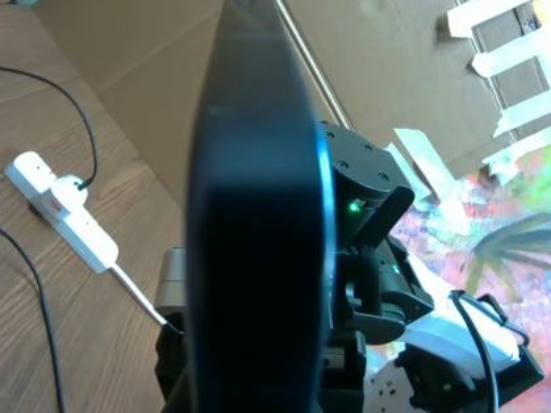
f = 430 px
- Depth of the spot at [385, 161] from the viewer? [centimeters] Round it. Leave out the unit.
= 26
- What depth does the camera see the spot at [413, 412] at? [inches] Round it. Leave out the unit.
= 18
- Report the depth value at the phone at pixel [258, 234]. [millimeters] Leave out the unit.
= 41
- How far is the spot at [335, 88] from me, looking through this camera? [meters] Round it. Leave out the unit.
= 0.94
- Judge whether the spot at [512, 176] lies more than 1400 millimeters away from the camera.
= Nope.
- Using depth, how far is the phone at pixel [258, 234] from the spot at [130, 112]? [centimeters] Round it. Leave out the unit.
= 99
